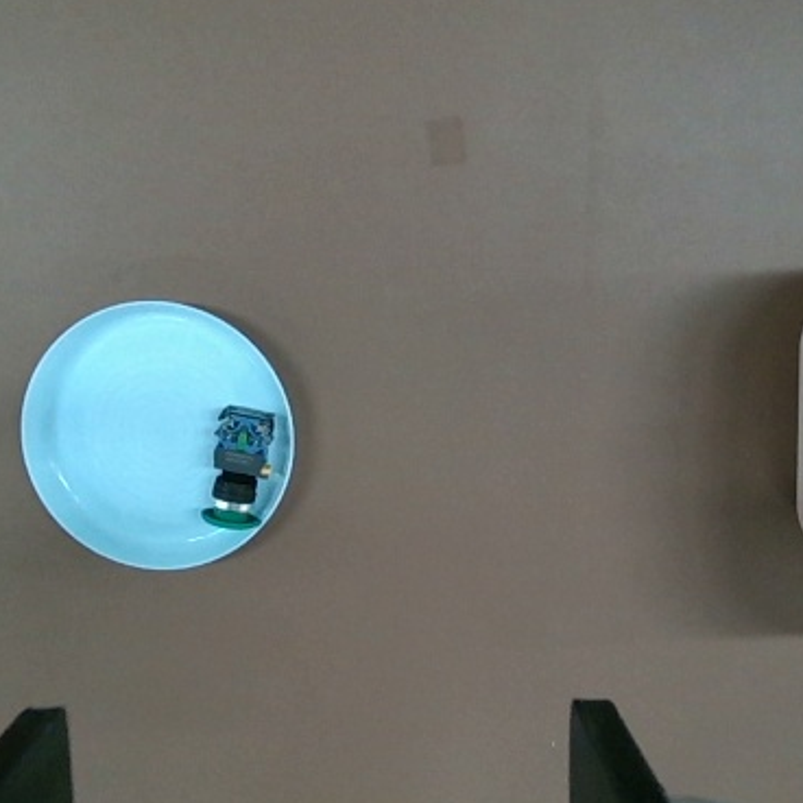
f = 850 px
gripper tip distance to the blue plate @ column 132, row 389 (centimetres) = 44.5
